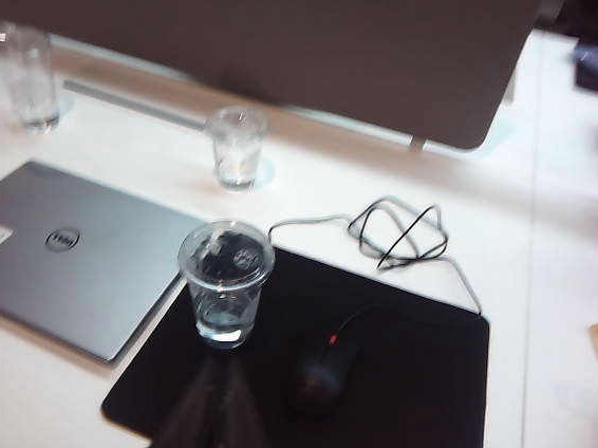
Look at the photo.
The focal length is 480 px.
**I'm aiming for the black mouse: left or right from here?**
Right.

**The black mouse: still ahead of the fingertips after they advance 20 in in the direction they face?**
Nope.

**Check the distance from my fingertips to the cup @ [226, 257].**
15.3 in.

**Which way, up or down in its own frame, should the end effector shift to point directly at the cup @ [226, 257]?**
Down.

